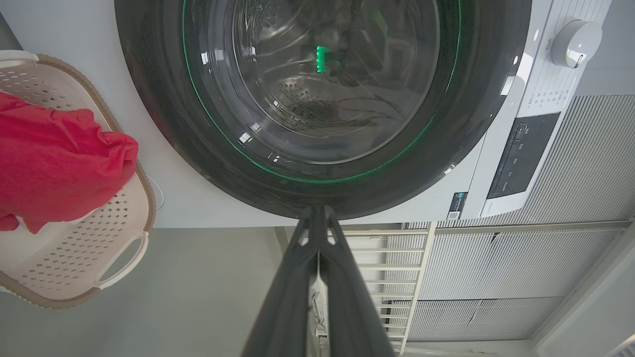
Which has the larger distance to the camera, point x=372, y=279 or point x=463, y=207?
point x=372, y=279
Could you estimate how far point x=359, y=16 is from the camera in centimetres? Just the number.
34.0
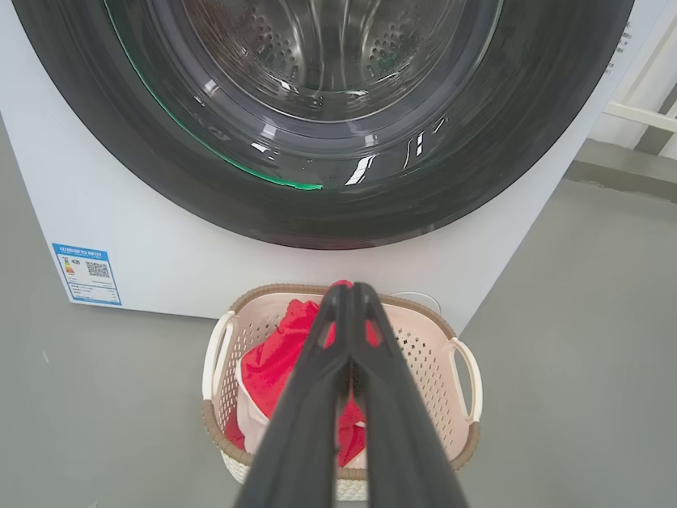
Which has the larger distance to the camera, point x=82, y=153 or point x=636, y=183?
point x=636, y=183
Could you estimate how far point x=138, y=63 is from the camera in centimetres? Just the number.
36.8
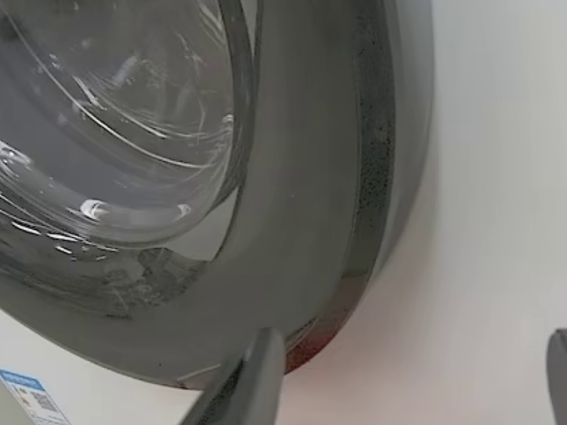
Which has the larger distance to the camera, point x=536, y=157 or point x=333, y=352?
point x=333, y=352
Could you estimate how far point x=248, y=214 is from the camera in centimetres? Just the number.
37.4
